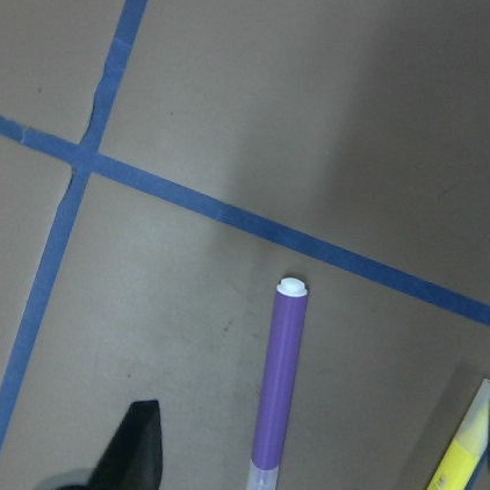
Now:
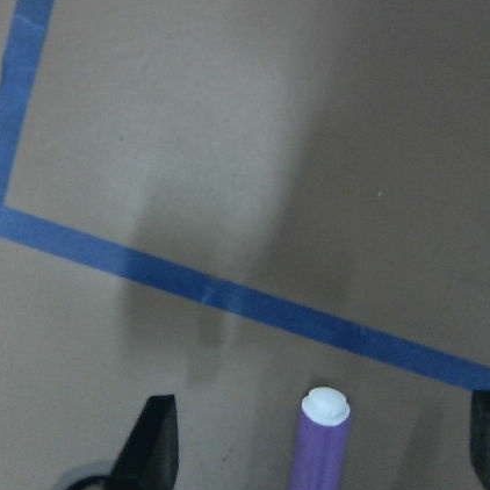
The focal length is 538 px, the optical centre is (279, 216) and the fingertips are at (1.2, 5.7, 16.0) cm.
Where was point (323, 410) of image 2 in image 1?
[290, 290]
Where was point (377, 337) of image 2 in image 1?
[327, 246]
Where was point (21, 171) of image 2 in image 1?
[110, 131]
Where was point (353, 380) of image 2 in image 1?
[311, 274]
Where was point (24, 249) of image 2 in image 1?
[108, 180]
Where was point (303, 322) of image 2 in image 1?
[279, 235]
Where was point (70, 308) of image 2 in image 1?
[133, 220]
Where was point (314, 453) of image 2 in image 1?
[284, 317]
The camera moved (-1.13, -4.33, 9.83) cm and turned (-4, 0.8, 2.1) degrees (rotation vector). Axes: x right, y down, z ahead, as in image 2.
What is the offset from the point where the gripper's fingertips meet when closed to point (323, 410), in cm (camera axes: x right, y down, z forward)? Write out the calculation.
Match in image 1: (290, 290)
Lens distortion: small
With the camera's turn undone = (290, 290) rotated by (4, -0.8, -2.1) degrees = (284, 252)
Disparity in y = 252 - 410 = -158 px
Pixels from centre = 252 - 216 = 36 px
Depth = (focal length * move down - pixels from centre * move ahead) / disparity = (538 * (-4.33) - 36 * 9.83) / (-158) = (-2329.54 - 353.88) / (-158) = -2683.42 / (-158) = 17.0 cm
Right of the camera = (x - centre x) * depth / focal length = (323 - 279) * 17.0 / 538 = 1.4 cm
Down from the camera = (y - centre y) * depth / focal length = (410 - 216) * 17.0 / 538 = 6.1 cm
Offset = (right, down, depth) - fingertips = (1.4, 6.1, 17.0) - (1.2, 5.7, 16.0) = (0.2, 0.4, 1.0) cm
Between the fingers? maybe
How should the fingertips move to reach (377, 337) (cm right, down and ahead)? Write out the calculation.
Match in image 1: (327, 246)
Lens distortion: small
With the camera's turn undone = (327, 246) rotated by (4, -0.8, -2.1) degrees = (320, 207)
Disparity in y = 207 - 337 = -130 px
Pixels from centre = 207 - 216 = -9 px
Depth = (focal length * move down - pixels from centre * move ahead) / disparity = (538 * (-4.33) - (-9) * 9.83) / (-130) = (-2329.54 - (-88.47)) / (-130) = -2241.07 / (-130) = 17.2 cm
Right of the camera = (x - centre x) * depth / focal length = (377 - 279) * 17.2 / 538 = 3.1 cm
Down from the camera = (y - centre y) * depth / focal length = (337 - 216) * 17.2 / 538 = 3.9 cm
Offset = (right, down, depth) - fingertips = (3.1, 3.9, 17.2) - (1.2, 5.7, 16.0) = (1.9, -1.8, 1.2) cm
Between the fingers? maybe
